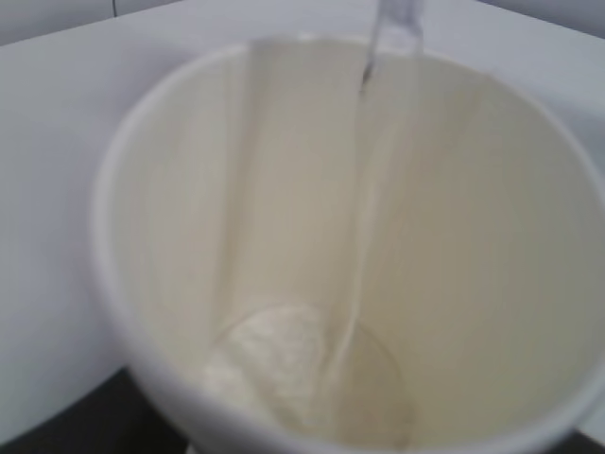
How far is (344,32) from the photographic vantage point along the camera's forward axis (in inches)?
17.76

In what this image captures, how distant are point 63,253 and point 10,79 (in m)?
0.170

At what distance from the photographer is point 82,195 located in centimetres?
22.3

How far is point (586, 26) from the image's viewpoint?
584 mm

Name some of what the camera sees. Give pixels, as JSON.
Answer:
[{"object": "stream", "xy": [364, 189]}]

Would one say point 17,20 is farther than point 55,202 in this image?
Yes

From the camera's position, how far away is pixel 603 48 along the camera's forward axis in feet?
1.703

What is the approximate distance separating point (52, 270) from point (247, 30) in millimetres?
302

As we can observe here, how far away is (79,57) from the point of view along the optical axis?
336 mm

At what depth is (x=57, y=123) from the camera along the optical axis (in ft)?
0.876

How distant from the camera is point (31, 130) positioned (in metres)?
0.259

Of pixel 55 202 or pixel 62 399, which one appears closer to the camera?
pixel 62 399

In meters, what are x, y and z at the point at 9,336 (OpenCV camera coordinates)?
(-0.101, 0.043, 0.162)

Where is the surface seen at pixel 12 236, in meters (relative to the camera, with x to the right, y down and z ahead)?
(-0.122, 0.011, 0.197)

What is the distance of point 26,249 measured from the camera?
0.635ft

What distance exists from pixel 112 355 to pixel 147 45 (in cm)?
27.6

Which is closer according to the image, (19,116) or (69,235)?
(69,235)

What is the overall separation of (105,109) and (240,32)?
0.172 meters
